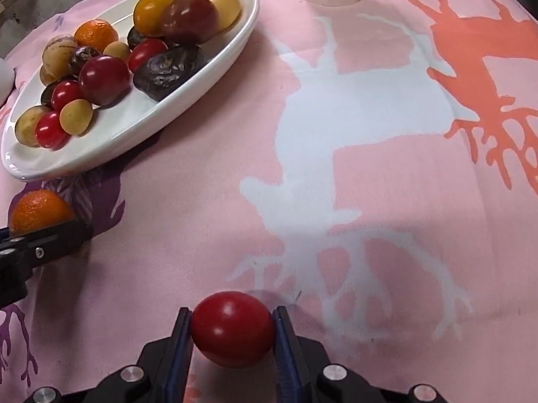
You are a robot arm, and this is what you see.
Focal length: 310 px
<question>The red tomato at pixel <231, 323> vs the white plate, which is nearer the lens?</question>
<answer>the red tomato</answer>
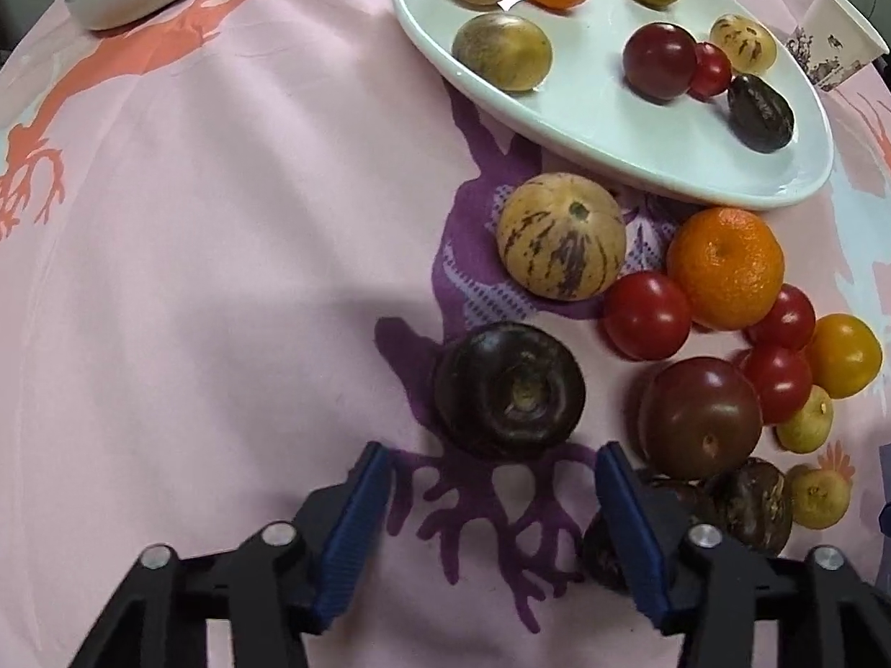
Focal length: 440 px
<question>The striped melon-like fruit at pixel <562, 228> vs the tan round fruit at pixel <506, 49>, which is nearer the lens?</question>
<answer>the striped melon-like fruit</answer>
